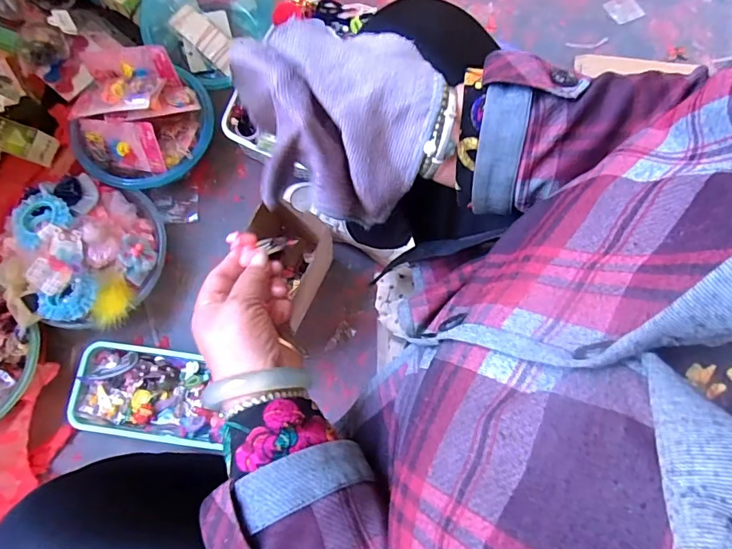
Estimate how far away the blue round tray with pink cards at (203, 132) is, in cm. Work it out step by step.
Opposite edges: (81, 167), (213, 106)
Physical size: about 23.7 cm
Size in the image = sqrt((213 - 81)^2 + (167 - 106)^2) = 145 px
Focal length: about 470 px
Distance = focal length * physical size / size in the image = 470 * 23.7 / 145 = 76.8 cm
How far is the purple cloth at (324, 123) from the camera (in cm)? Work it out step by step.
Opposite edges: (233, 83), (445, 83)
Physical size: about 15.1 cm
Size in the image = 445 - 233 = 212 px
Distance = focal length * physical size / size in the image = 470 * 15.1 / 212 = 33.5 cm
